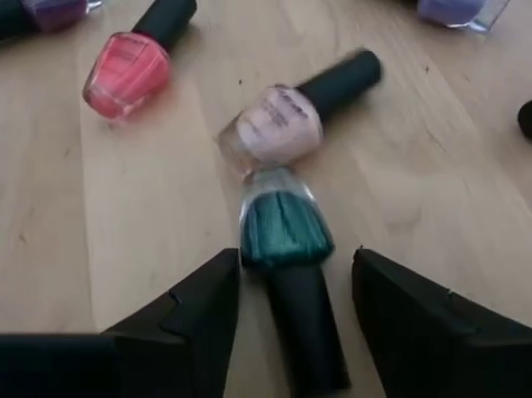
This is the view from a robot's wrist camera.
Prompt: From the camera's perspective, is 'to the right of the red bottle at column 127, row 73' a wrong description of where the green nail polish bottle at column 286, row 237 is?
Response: no

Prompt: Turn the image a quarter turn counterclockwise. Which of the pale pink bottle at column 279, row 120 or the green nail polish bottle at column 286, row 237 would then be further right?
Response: the green nail polish bottle

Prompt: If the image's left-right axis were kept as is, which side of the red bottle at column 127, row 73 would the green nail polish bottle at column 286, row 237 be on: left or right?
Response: right

